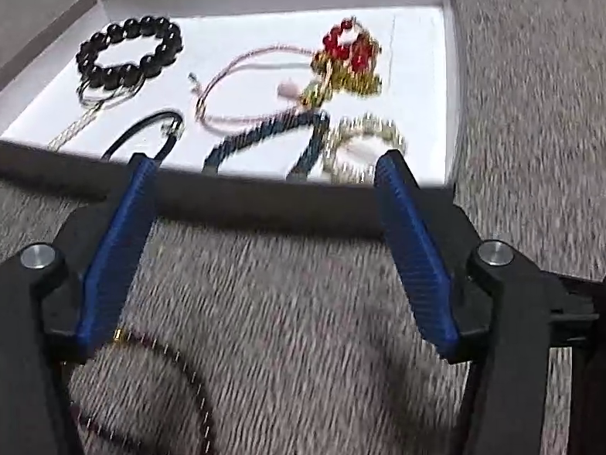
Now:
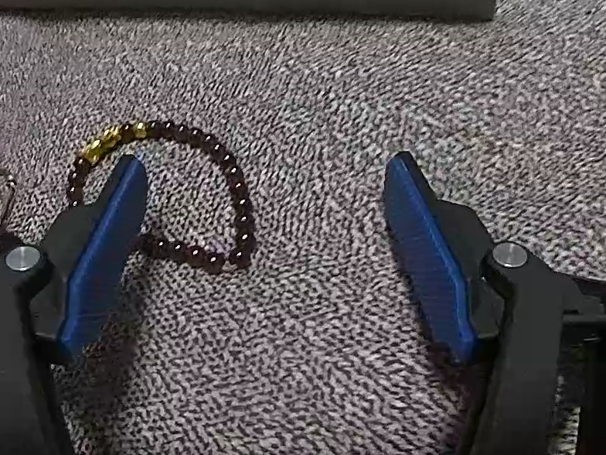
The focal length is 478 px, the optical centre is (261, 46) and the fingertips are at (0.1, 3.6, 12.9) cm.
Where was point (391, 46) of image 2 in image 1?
[344, 274]
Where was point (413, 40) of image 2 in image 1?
[365, 267]
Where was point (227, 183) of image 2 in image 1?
[193, 398]
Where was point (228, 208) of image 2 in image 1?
[194, 418]
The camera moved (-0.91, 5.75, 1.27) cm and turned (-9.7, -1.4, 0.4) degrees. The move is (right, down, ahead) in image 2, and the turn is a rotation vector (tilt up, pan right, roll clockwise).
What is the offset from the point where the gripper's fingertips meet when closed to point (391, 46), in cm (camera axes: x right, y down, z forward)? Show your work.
Same point in image 1: (344, 274)
Lens distortion: too large to triangulate
Estimated depth ≈ 16.6 cm
Right of the camera = (x − centre x) × depth / focal length = (391 − 261) × 16.6 / 478 = 4.5 cm
Down from the camera = (y − centre y) × depth / focal length = (46 − 46) × 16.6 / 478 = 0.0 cm
Offset = (right, down, depth) − fingertips = (4.5, 0.0, 16.6) − (0.1, 3.6, 12.9) = (4.4, -3.6, 3.7) cm
Between the fingers? no
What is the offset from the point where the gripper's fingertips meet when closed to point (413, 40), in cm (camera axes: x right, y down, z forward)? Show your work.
Same point in image 1: (365, 267)
Lens distortion: too large to triangulate
Estimated depth ≈ 16.6 cm
Right of the camera ≈ 5.5 cm
Down from the camera ≈ -0.2 cm
Offset = (right, down, depth) − fingertips = (5.5, -0.2, 16.6) − (0.1, 3.6, 12.9) = (5.4, -3.8, 3.7) cm
Between the fingers? no
